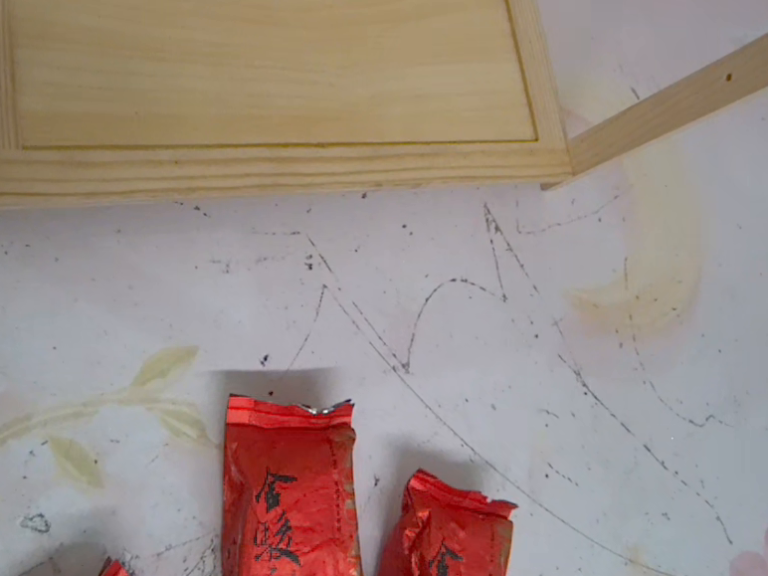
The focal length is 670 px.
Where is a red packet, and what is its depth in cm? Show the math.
Position in the image: (292, 554)
Endpoints: (222, 546), (357, 537)
Span in the image = √((357 − 222)² + (546 − 537)²) = 135 px
Actual span ≈ 5.3 cm
Depth = focal length × actual span ÷ span in the image = 670 × 5.3 ÷ 135 = 26.3 cm
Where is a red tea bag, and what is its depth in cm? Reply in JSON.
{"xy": [446, 550], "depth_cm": 28.1}
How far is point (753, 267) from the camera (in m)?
0.449
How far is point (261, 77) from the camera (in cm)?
29.8
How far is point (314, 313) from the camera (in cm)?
30.8
